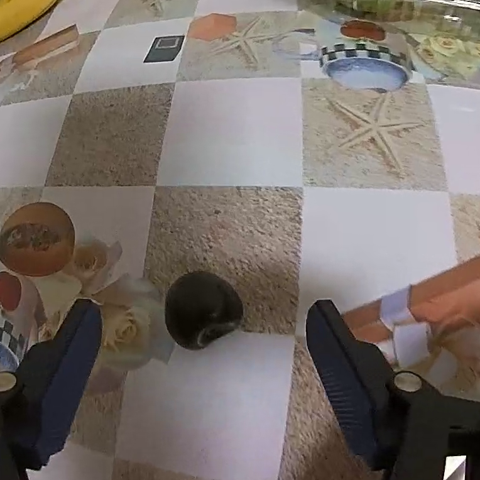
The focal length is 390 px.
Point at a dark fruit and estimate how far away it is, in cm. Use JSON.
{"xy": [203, 317], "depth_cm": 12.9}
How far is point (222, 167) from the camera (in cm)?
17.3
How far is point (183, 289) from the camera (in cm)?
13.6
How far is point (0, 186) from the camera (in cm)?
20.6
